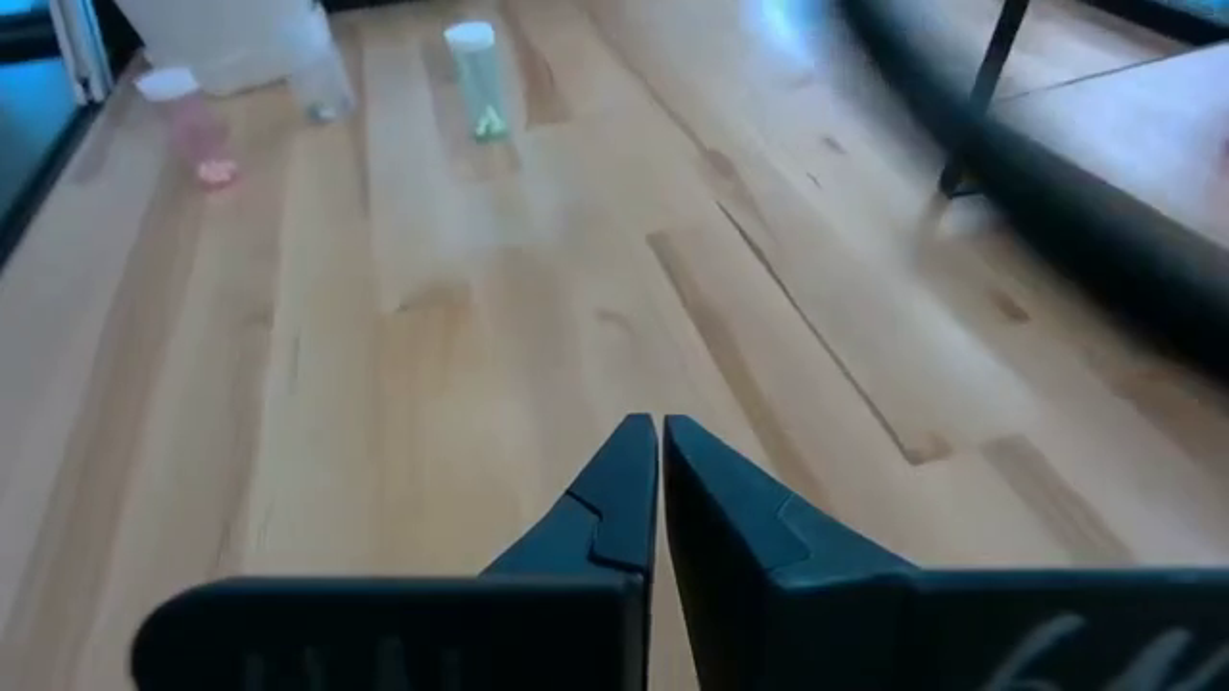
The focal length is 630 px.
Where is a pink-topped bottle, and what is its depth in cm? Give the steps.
Location: (168, 87)
Opposite edges: (171, 138), (212, 112)
Size in the image = sqrt((212 - 171)**2 + (138 - 112)**2) = 49 px
Real size ~ 2.6 cm
Distance from the camera = focal length * real size / size in the image = 630 * 2.6 / 49 = 33.4 cm
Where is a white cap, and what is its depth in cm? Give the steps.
Location: (471, 35)
Opposite edges: (444, 36), (494, 36)
Size in the image = 494 - 444 = 50 px
Real size ~ 2.8 cm
Distance from the camera = focal length * real size / size in the image = 630 * 2.8 / 50 = 35.3 cm
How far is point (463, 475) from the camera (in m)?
0.223
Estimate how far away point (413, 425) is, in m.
0.239
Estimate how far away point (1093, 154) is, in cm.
25.6
